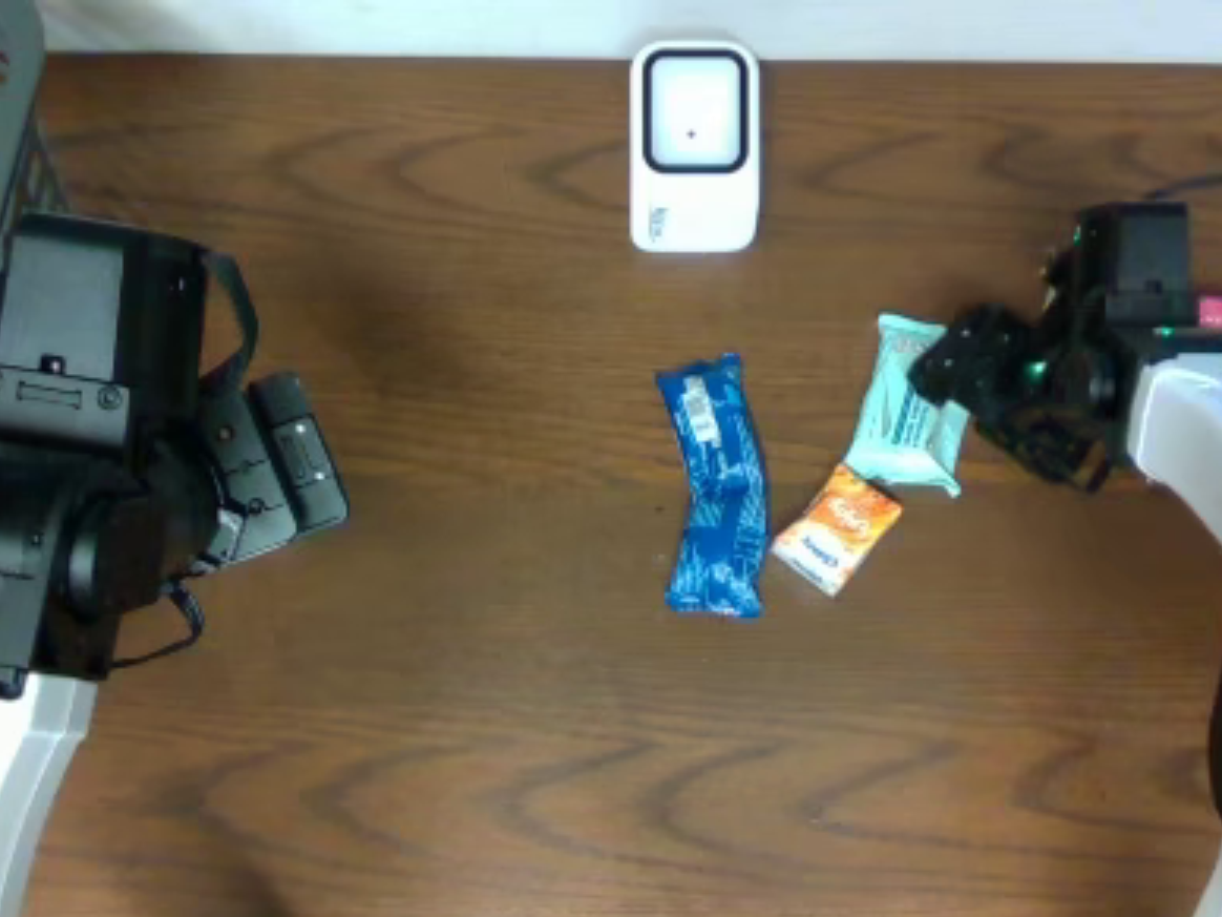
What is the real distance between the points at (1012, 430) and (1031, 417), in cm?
3.1
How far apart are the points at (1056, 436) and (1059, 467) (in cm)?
5.4
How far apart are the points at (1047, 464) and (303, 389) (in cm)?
49.5
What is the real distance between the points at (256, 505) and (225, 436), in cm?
3.0
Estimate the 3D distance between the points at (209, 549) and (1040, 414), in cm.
49.5
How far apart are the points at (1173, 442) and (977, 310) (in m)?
0.251
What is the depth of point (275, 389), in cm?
59.9
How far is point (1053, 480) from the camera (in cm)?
91.6
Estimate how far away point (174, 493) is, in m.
0.500
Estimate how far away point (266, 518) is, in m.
0.578
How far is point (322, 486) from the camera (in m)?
0.598
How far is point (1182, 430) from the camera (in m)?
0.655
